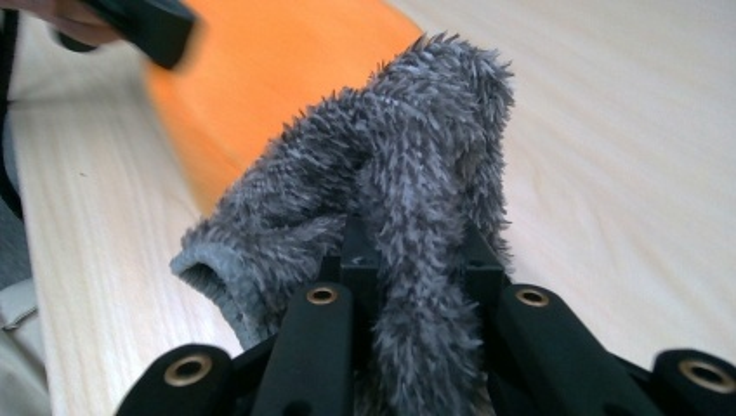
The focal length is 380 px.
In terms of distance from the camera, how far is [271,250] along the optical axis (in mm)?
91

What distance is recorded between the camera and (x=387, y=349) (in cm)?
7.1

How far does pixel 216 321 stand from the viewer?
0.166 m

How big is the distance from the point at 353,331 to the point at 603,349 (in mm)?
38

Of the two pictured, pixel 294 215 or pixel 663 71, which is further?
pixel 663 71

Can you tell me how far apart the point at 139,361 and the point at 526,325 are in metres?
0.159

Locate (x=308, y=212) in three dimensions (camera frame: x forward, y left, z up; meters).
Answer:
(0.100, 0.016, -0.001)

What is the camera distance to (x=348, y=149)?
94 millimetres

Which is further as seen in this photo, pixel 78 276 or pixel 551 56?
pixel 551 56

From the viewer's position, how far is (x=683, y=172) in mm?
213

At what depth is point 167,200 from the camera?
208mm

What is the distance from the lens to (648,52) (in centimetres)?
28.9

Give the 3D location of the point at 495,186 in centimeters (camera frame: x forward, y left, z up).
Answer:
(9.9, -3.4, 0.6)

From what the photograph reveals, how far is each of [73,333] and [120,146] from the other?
121mm

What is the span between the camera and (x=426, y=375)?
67mm

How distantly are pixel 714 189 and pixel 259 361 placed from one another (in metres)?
0.254

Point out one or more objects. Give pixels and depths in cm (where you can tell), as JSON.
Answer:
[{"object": "orange plush", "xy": [262, 78]}, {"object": "grey furry cloth", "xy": [408, 174], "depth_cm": 8.3}]

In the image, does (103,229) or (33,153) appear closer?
(103,229)
